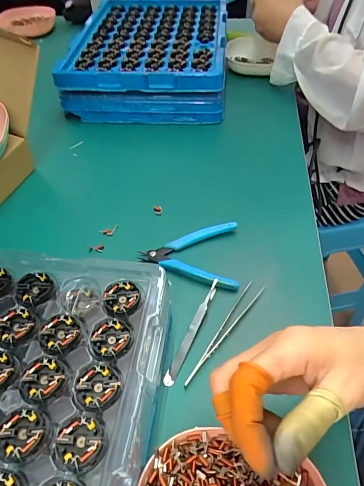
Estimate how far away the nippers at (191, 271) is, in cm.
39.9
